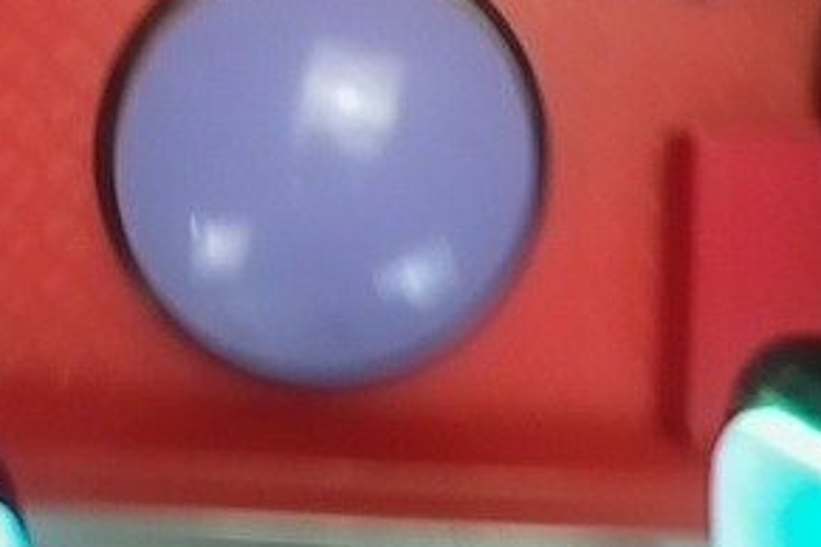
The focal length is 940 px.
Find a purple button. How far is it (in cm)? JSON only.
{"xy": [323, 195], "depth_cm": 15.3}
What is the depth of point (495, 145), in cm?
15.7
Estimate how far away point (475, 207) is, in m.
0.156
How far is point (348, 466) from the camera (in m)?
0.178
